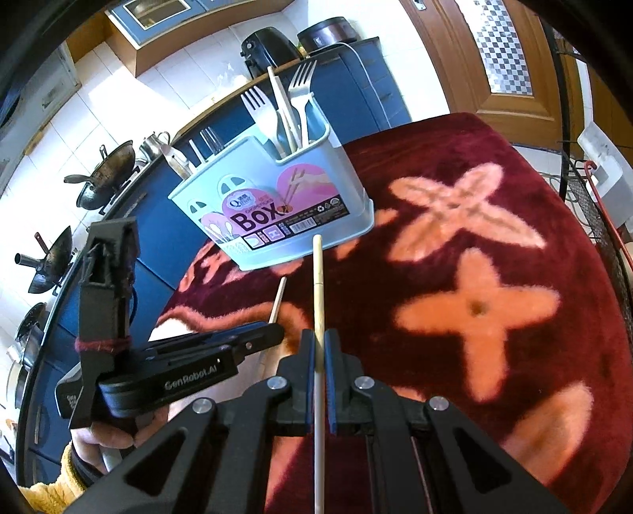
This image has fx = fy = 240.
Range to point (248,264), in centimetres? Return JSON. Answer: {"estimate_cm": 30}
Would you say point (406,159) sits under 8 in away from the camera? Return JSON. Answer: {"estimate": false}
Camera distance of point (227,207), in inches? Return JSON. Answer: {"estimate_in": 9}
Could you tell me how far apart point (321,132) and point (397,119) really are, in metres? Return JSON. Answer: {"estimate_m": 1.35}
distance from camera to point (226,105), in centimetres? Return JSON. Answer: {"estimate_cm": 63}
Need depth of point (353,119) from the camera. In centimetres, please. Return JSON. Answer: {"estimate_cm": 99}
